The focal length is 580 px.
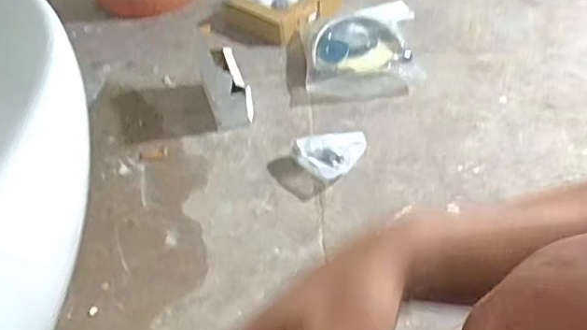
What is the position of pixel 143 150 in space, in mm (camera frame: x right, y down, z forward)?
(-201, -19, 769)

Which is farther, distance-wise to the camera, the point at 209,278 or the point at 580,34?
the point at 580,34

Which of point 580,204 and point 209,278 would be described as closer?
point 580,204

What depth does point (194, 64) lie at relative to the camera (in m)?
0.89

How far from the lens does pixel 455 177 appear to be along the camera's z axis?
70.6cm

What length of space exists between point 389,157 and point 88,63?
1.712ft

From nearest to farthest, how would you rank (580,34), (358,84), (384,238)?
(384,238) < (358,84) < (580,34)

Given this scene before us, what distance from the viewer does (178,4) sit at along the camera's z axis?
1041mm

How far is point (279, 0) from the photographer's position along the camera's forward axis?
97.5 cm

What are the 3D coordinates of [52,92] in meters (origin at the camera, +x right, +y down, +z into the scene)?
(-0.131, -0.040, 0.311)

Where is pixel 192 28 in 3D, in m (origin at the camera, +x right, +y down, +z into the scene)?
(-0.175, -0.236, 0.999)

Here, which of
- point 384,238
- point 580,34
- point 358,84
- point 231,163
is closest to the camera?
point 384,238

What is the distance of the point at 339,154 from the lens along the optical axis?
0.72 m

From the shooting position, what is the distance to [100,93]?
0.86 meters

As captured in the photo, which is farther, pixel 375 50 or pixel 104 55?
pixel 104 55

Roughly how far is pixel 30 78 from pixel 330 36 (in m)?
0.62

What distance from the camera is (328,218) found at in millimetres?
672

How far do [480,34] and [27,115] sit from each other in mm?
753

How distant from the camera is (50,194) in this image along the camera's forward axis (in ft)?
1.02

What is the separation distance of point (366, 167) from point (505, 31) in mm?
361

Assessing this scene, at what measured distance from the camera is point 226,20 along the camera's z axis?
0.98 meters

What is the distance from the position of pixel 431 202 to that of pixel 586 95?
0.30 m

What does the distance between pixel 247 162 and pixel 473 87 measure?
0.33 meters
